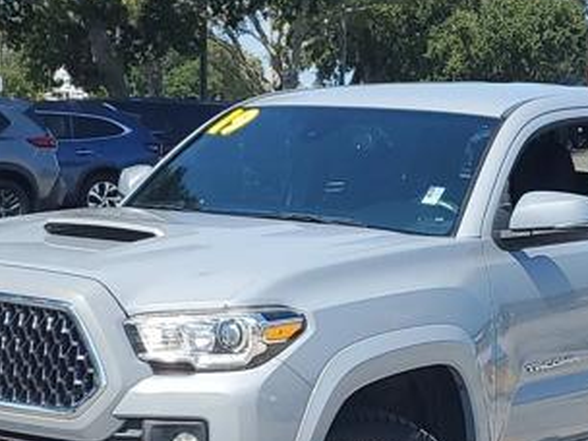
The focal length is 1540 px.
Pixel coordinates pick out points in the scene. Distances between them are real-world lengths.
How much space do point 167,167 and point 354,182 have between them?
3.29 feet

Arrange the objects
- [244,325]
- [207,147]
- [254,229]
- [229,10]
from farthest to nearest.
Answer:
[229,10] > [207,147] > [254,229] > [244,325]

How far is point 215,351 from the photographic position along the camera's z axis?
14.6 feet

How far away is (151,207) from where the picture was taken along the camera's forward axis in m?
6.07

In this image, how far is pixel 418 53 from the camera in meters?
67.5

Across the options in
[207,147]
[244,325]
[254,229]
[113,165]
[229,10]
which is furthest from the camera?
[229,10]

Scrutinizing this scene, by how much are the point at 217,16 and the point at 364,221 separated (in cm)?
3106

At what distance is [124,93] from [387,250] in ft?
99.0

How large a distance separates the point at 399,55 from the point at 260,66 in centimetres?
601

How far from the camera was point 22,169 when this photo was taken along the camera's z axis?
18479 millimetres

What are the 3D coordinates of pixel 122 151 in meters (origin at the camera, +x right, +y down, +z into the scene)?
(-2.34, -0.93, 21.29)

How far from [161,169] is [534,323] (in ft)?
5.94

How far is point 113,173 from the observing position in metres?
21.3

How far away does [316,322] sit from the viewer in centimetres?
462

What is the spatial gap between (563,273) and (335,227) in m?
0.88

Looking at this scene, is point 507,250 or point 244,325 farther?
point 507,250

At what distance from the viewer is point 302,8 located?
1618 inches

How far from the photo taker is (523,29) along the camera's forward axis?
72662 mm

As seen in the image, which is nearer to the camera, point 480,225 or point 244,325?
point 244,325

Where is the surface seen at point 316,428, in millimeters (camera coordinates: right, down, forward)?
(65, 618, 4545)

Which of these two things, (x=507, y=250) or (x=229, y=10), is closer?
(x=507, y=250)

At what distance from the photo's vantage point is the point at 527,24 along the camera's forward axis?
7279 cm

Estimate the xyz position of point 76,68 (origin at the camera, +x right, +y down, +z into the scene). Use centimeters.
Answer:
(-516, -359, 3719)
